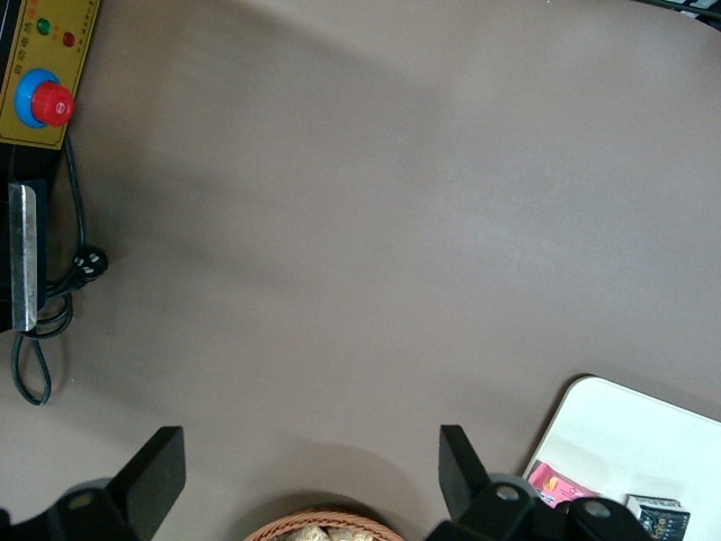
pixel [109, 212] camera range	0.525 metres
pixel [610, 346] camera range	0.530 metres
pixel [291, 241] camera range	0.521 metres
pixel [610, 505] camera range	0.092 metres
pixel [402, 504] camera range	0.574 metres
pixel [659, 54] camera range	0.477 metres
